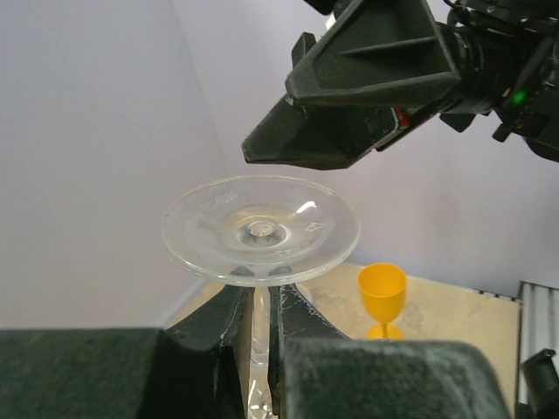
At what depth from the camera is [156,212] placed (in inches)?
31.39

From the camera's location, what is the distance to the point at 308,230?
11.1 centimetres

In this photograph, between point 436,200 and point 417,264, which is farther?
point 417,264

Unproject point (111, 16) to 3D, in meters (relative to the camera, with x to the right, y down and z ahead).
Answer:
(-0.328, -0.374, 0.639)

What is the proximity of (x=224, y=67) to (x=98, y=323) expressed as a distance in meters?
0.627

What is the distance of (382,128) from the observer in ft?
0.665

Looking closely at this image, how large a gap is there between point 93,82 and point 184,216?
657mm

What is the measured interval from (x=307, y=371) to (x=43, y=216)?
0.711 metres

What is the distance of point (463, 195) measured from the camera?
2.177 ft

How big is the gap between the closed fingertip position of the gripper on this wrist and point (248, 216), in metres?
0.040

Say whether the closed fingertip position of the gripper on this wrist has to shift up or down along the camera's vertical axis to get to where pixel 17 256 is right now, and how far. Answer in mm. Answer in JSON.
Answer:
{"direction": "down", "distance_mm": 50}

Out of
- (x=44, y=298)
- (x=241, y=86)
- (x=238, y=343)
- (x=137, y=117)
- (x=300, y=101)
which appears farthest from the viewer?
(x=241, y=86)

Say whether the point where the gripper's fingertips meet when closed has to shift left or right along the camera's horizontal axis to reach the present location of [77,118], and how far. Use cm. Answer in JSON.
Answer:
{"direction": "left", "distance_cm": 37.2}

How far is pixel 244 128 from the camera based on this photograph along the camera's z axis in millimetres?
858

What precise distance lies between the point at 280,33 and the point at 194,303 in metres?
0.662

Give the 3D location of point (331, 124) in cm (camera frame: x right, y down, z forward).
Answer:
(3.0, -5.6, 21.6)

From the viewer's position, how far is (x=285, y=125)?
0.197m

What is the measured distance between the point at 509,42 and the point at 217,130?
76.0 centimetres

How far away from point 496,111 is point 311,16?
0.484 meters

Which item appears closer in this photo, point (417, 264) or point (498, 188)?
point (498, 188)

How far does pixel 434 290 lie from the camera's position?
751 mm

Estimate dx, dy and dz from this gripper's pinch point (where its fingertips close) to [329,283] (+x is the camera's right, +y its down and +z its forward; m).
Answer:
(0.120, 0.148, 0.683)

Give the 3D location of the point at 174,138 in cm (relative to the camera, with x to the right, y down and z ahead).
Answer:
(-26.1, -17.6, 80.6)

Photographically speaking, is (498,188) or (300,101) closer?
(300,101)

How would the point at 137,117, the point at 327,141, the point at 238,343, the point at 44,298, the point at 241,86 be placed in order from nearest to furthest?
the point at 238,343 → the point at 327,141 → the point at 44,298 → the point at 137,117 → the point at 241,86

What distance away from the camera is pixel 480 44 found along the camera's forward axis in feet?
0.714

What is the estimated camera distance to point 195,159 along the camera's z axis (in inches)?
34.32
